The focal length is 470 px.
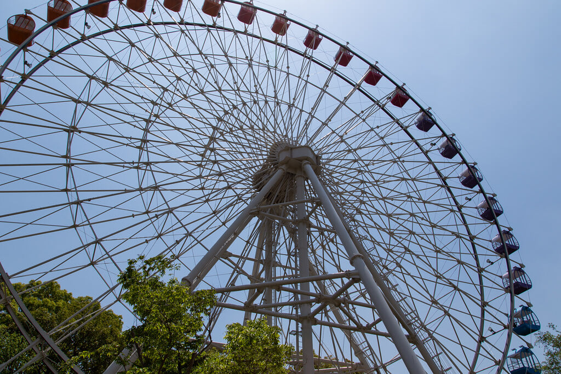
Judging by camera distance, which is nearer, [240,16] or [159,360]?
[159,360]

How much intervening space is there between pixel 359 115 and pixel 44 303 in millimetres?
19780

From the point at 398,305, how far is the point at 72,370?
11050mm

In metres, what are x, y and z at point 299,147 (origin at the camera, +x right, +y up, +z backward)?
(0.77, 1.61, -19.31)

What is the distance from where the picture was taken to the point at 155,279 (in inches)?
443

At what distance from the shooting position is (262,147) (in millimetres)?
20953

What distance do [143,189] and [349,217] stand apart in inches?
363

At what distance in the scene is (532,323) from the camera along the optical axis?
22.9 metres

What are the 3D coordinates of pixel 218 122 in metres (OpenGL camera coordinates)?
(-2.69, 2.80, -20.53)

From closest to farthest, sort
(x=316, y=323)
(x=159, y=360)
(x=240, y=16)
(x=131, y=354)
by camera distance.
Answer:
(x=159, y=360)
(x=131, y=354)
(x=316, y=323)
(x=240, y=16)

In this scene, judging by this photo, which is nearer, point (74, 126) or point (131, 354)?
point (131, 354)

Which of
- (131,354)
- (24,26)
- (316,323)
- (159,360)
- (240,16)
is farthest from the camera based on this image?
(240,16)

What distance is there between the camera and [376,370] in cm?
1966

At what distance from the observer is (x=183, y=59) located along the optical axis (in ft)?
67.0

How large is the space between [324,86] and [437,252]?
9464mm

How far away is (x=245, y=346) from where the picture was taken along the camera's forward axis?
11383 mm

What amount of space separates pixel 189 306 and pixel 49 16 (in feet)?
49.7

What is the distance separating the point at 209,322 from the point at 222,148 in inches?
387

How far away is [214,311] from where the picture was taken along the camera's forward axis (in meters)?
16.0

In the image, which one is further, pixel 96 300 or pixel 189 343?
pixel 96 300

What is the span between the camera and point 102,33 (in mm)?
19062

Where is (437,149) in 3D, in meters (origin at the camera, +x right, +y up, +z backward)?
(8.30, 1.97, -25.05)

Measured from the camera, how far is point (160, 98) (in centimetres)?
1930
